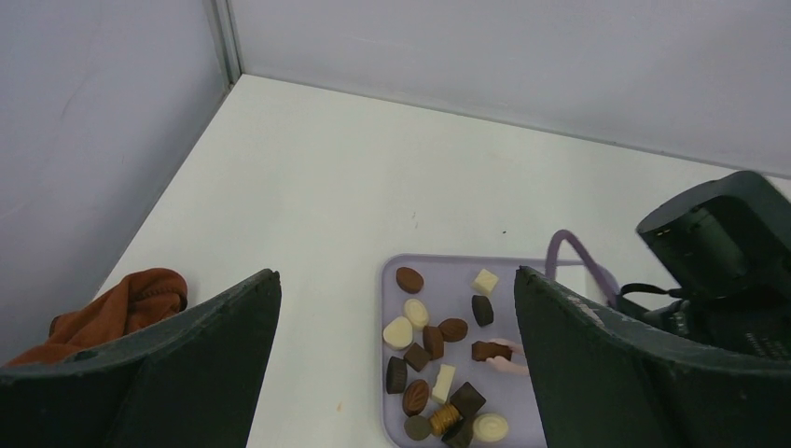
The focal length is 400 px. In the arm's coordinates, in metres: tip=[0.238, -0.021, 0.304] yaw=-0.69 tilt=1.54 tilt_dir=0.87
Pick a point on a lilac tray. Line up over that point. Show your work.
Lilac tray: at (449, 273)
Spot straight below the gripper: (361, 434)
Error right in the image ≈ 0.100 m
Error up in the image ≈ 0.182 m
Image right, in the arm's axes = (cos(yaw), sin(yaw)) = (cos(-0.69), sin(-0.69)) = (0.771, -0.637)
Image up, in the arm's axes = (-sin(yaw), cos(yaw)) = (0.637, 0.771)
Move = error right × image right + error up × image up = 0.100 × (0.771, -0.637) + 0.182 × (0.637, 0.771) = (0.193, 0.077) m
Target = tip + move = (0.238, -0.021) + (0.193, 0.077) = (0.431, 0.056) m
Length of the move = √(0.193² + 0.077²) = 0.208 m
Lined up already (within 0.02 m)? 0.208 ≥ 0.02, so no
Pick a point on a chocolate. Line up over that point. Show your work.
Chocolate: at (481, 305)
Spot straight below the gripper: (361, 434)
Error right in the image ≈ 0.131 m
Error up in the image ≈ 0.132 m
Image right, in the arm's axes = (cos(yaw), sin(yaw)) = (cos(-0.69), sin(-0.69)) = (0.771, -0.637)
Image up, in the arm's axes = (-sin(yaw), cos(yaw)) = (0.637, 0.771)
Move = error right × image right + error up × image up = 0.131 × (0.771, -0.637) + 0.132 × (0.637, 0.771) = (0.185, 0.018) m
Target = tip + move = (0.238, -0.021) + (0.185, 0.018) = (0.423, -0.003) m
Length of the move = √(0.185² + 0.018²) = 0.186 m
Lined up already (within 0.02 m)? 0.186 ≥ 0.02, so no
